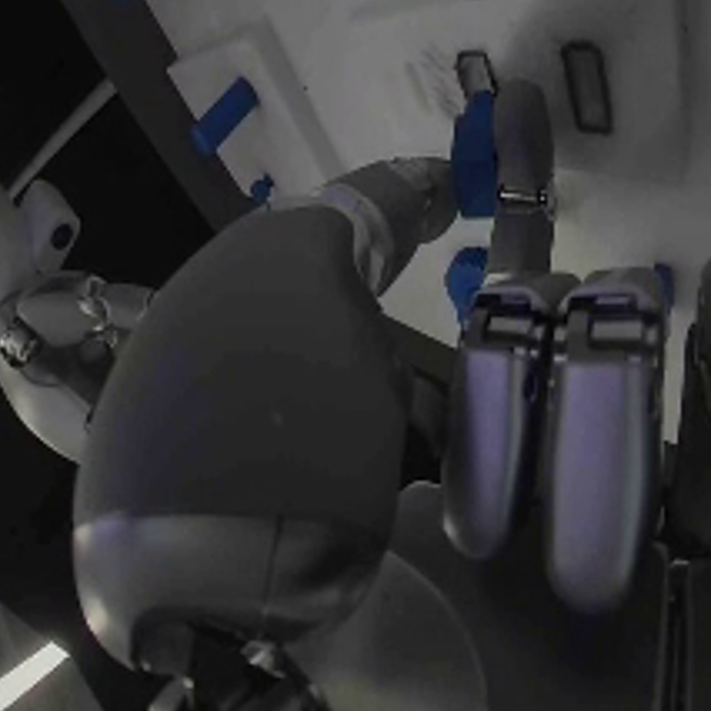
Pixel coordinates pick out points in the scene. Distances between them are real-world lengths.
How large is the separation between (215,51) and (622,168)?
0.704ft

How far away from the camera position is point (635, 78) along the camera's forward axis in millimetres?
86

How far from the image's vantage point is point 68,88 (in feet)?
3.412

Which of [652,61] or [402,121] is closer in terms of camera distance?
[652,61]

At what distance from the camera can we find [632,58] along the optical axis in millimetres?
83

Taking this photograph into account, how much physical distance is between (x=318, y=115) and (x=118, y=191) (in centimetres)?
112.0

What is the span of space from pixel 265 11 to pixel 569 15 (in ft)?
0.501

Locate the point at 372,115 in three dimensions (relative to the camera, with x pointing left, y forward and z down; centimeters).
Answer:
(-0.6, 18.8, -8.5)

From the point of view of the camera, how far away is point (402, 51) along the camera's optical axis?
0.448 ft

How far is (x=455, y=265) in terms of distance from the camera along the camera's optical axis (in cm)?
21.1

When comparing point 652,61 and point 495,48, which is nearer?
point 652,61

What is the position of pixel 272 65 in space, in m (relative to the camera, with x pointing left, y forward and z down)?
(0.044, 0.199, -0.110)

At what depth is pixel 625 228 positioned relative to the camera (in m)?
0.134

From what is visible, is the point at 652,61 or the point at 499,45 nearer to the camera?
the point at 652,61

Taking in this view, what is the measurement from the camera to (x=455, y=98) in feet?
0.446

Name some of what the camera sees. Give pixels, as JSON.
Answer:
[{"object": "small blue peg", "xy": [475, 148]}]

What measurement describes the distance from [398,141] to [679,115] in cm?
11.2

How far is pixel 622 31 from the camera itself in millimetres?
80
